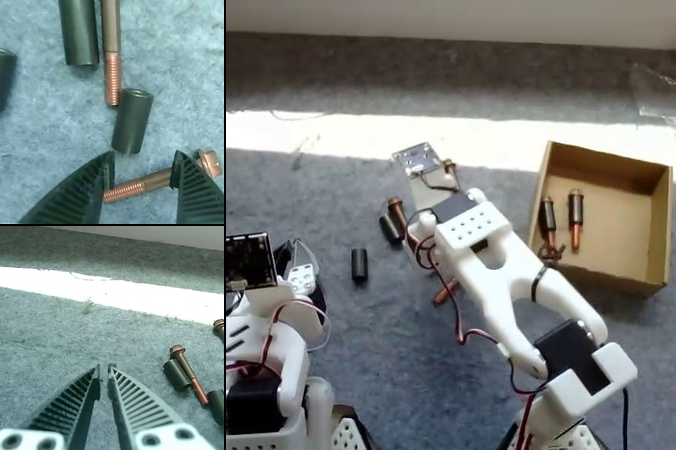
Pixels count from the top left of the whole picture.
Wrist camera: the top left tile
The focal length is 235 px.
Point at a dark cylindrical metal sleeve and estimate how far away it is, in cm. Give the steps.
Pixel: (132, 121)
Opposite edges: (125, 153), (138, 90)
Span in the image = √((138 − 125)² + (153 − 90)²) = 64 px
Real span ≈ 3.6 cm
Distance = focal length × real span ÷ span in the image = 235 × 3.6 ÷ 64 = 13.2 cm
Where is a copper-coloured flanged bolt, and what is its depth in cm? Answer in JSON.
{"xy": [153, 180], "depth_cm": 14.2}
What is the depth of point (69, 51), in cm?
11.9
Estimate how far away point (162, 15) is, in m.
0.13
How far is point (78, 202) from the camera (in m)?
0.09
